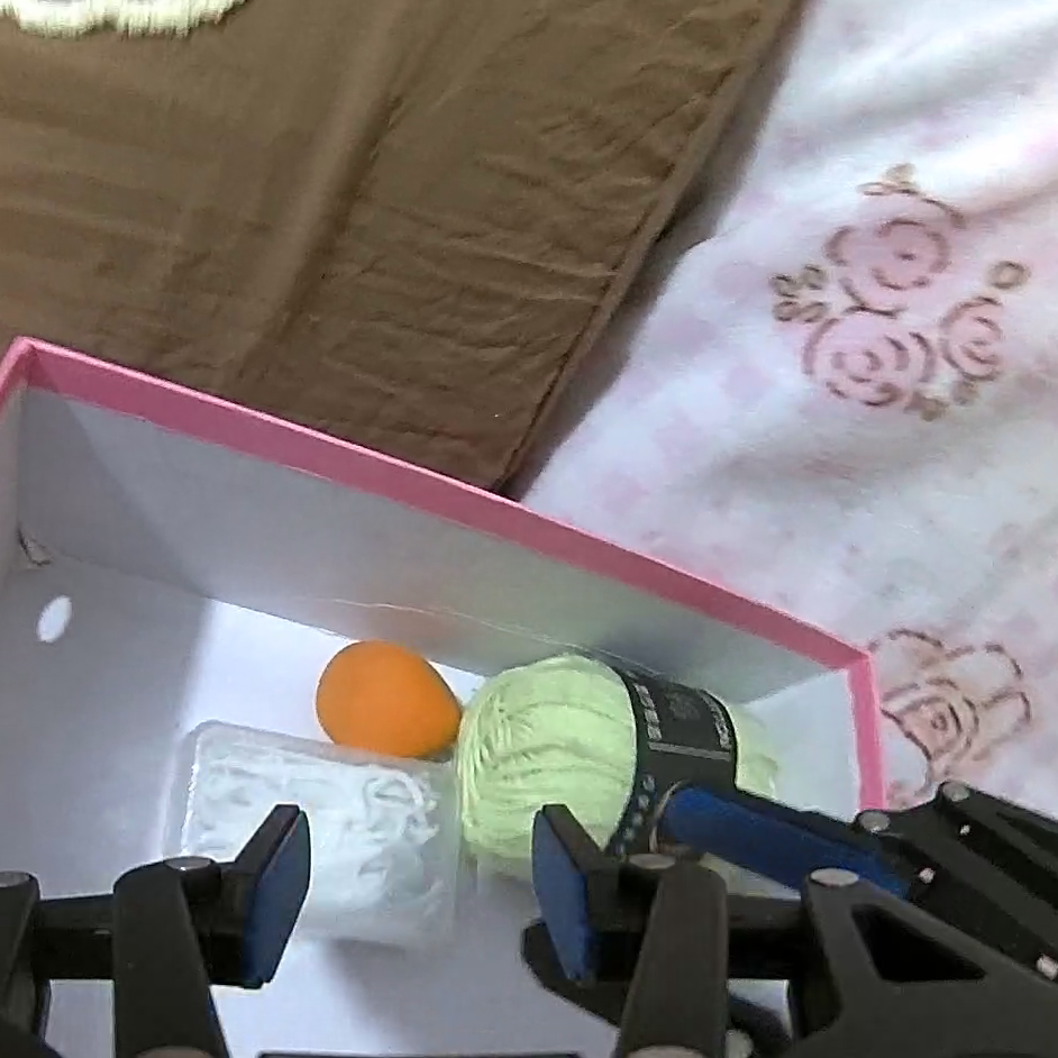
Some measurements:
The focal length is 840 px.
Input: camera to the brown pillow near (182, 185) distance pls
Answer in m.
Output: About 0.167 meters
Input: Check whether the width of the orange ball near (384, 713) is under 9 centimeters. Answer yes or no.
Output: Yes
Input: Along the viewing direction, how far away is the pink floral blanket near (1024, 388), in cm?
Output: About 19.9 centimeters
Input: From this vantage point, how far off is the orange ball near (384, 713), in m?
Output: About 0.267 meters
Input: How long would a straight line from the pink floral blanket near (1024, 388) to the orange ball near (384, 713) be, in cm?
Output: About 23.2 centimeters
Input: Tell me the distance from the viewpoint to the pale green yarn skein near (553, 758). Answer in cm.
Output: About 25.4 centimeters
